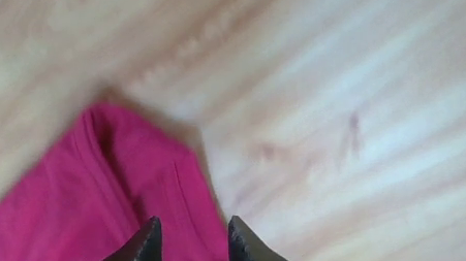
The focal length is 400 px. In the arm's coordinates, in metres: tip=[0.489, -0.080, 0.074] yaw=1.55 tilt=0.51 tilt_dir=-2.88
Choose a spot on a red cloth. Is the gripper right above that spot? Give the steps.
Red cloth: pixel (114, 173)
Spot straight below the gripper: (211, 175)
Offset right in the picture: about -0.047 m
Offset up in the picture: about 0.001 m
Picture right, in the arm's axes = (cos(yaw), sin(yaw)) = (cos(1.55), sin(1.55)) = (0.021, 1.000)
Picture up, in the arm's axes = (-sin(yaw), cos(yaw)) = (-1.000, 0.021)
Move = offset right * picture right + offset up * picture up = -0.047 * (0.021, 1.000) + 0.001 * (-1.000, 0.021) = (-0.002, -0.047) m
Goal = tip + move = (0.489, -0.080) + (-0.002, -0.047) = (0.487, -0.127) m
Distance to move = sqrt((-0.002)^2 + (-0.047)^2) = 0.047 m
Lined up (within 0.02 m)? 0.047 >= 0.02, so no
